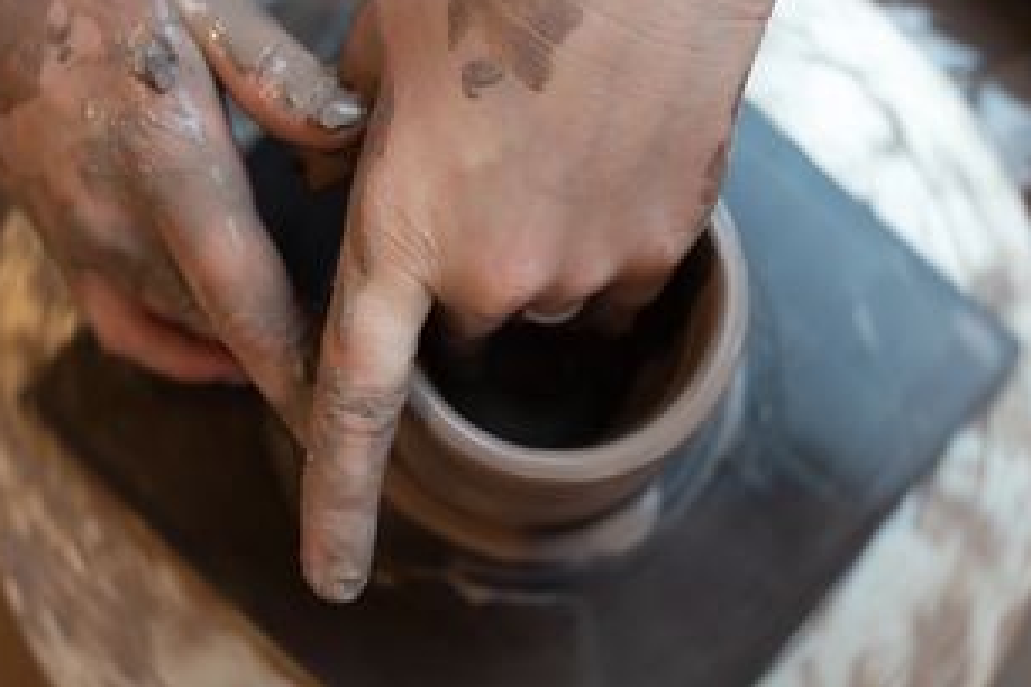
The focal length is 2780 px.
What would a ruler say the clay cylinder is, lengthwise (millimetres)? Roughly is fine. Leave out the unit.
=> 90
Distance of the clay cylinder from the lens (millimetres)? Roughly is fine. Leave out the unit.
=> 669
